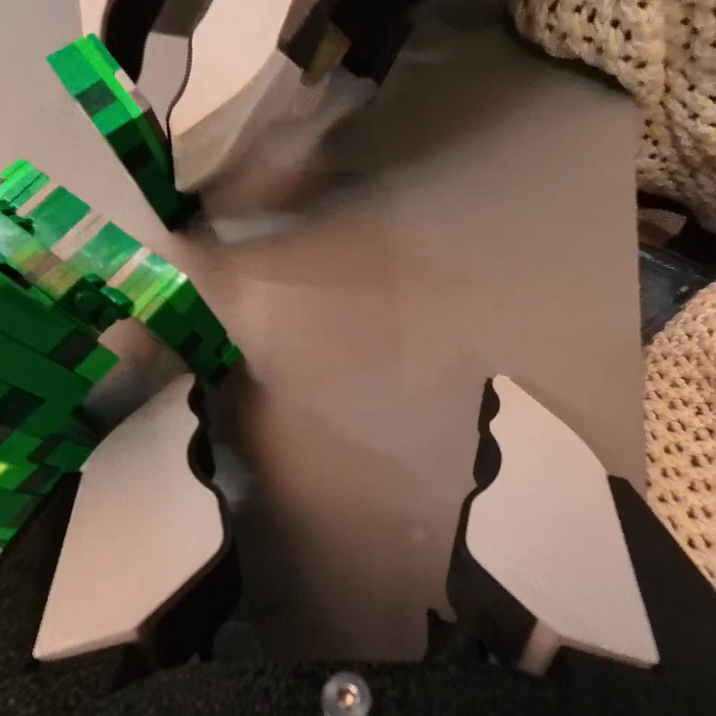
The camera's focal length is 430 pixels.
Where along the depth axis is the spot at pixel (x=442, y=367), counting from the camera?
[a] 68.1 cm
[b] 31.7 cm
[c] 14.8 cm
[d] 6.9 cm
c
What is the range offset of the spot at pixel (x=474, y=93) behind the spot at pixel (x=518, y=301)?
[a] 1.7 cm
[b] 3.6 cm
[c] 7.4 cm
b
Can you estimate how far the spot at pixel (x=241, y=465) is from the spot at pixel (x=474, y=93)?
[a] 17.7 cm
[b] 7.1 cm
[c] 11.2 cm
a
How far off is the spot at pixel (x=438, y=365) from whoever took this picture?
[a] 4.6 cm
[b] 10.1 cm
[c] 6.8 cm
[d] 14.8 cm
d
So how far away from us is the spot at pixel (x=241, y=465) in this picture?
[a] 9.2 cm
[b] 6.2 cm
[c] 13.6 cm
c
